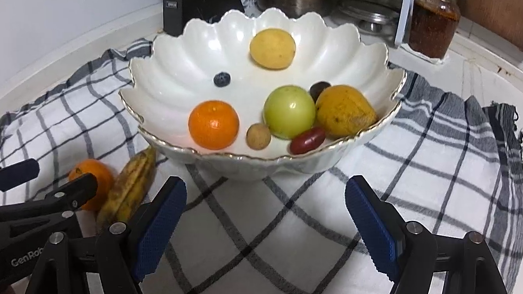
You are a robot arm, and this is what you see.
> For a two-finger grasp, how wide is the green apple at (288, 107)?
4.7 cm
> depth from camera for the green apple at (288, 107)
20.4 cm
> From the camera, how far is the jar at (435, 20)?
33.7 cm
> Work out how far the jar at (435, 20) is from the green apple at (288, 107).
36.4 cm
